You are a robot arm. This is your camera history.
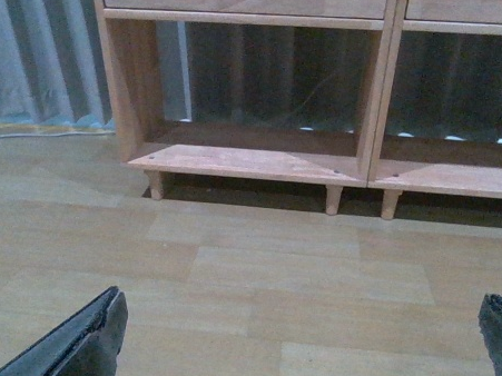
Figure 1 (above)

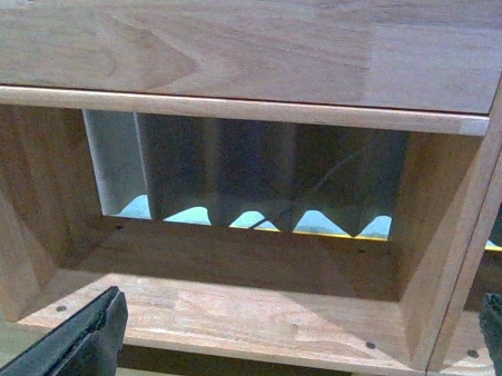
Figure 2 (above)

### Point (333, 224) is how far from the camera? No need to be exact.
About 870 mm.

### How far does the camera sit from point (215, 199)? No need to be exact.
About 886 mm.

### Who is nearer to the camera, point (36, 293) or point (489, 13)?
Point (489, 13).

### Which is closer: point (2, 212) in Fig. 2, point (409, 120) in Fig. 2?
Point (409, 120) in Fig. 2.

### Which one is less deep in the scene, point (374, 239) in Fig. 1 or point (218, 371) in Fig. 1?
Point (218, 371) in Fig. 1.

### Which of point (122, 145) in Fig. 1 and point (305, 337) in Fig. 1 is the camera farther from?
Point (122, 145) in Fig. 1.

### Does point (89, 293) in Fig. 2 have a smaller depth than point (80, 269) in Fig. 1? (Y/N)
Y.

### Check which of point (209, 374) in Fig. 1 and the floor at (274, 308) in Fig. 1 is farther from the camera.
The floor at (274, 308) in Fig. 1.

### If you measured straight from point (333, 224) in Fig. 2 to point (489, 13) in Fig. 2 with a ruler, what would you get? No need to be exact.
About 557 mm.

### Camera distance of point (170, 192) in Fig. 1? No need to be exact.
About 1179 mm.

